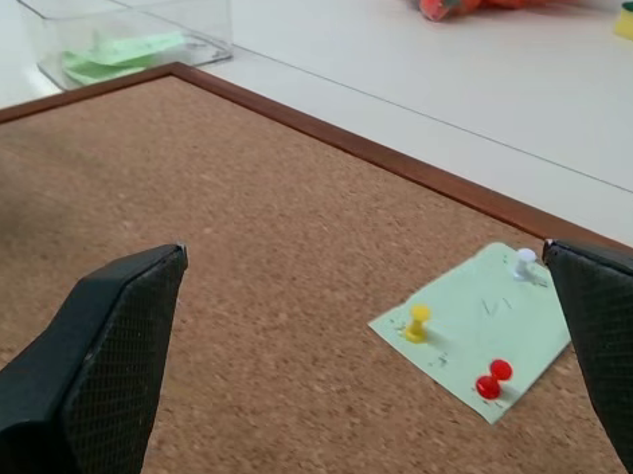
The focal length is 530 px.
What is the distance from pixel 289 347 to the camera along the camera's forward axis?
0.174 m

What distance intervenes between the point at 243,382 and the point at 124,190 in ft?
0.428

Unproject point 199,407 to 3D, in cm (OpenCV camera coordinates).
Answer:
(-3.4, 4.9, 15.4)

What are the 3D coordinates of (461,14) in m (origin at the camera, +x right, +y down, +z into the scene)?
(0.157, -0.241, 0.560)

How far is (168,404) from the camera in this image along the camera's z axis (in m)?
0.155

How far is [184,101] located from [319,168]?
4.96 inches

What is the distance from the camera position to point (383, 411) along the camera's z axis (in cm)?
15.4

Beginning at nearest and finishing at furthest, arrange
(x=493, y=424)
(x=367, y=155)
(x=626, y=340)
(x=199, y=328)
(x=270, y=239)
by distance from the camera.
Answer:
(x=626, y=340)
(x=493, y=424)
(x=199, y=328)
(x=270, y=239)
(x=367, y=155)

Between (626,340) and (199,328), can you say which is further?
(199,328)

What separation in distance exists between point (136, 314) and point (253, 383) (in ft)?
0.295

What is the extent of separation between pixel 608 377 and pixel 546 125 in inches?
11.67

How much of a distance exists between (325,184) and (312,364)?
111 mm

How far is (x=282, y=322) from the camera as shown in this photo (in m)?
0.182

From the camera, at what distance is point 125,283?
7.7 cm

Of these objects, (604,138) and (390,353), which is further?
(604,138)

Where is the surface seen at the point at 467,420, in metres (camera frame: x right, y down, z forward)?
(0.043, 0.052, 0.152)

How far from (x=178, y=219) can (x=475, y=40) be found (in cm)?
37.5

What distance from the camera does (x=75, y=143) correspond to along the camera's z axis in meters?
0.290

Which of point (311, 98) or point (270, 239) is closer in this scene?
point (270, 239)

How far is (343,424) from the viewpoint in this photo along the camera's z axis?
151 millimetres

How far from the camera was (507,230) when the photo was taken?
0.747ft

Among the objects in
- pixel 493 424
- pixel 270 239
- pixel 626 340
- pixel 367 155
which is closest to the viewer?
pixel 626 340

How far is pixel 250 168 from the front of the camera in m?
0.269
